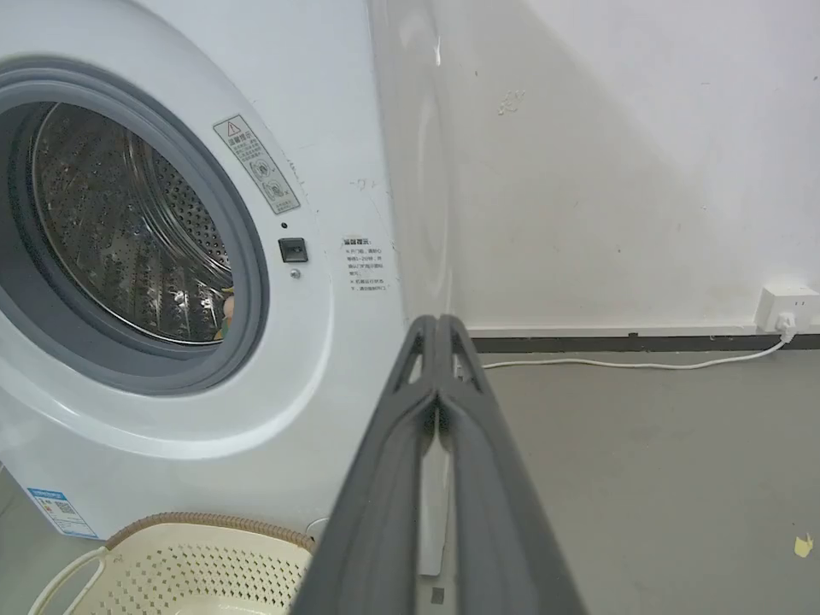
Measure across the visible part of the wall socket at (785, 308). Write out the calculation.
Real size ~ 11.6 cm
Endpoints: (758, 308), (818, 308)
Apparent size = 818 - 758 = 60 px
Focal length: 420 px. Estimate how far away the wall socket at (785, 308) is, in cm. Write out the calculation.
Depth = focal length * real size / apparent size = 420 * 11.6 / 60 = 81.2 cm
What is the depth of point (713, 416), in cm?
77.2
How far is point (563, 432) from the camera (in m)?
0.78
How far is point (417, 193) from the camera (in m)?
0.42
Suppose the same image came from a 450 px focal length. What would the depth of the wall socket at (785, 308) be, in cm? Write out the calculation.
Depth = focal length * real size / apparent size = 450 * 11.6 / 60 = 87.0 cm
